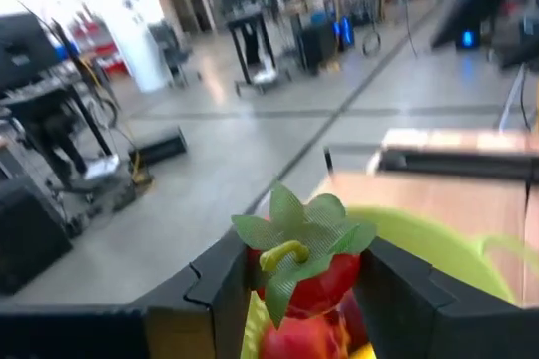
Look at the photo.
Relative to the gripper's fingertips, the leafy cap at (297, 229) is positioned 0.3 centimetres left, 1.1 centimetres up and 1.5 centimetres back.
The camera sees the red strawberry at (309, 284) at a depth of 8.4 centimetres.
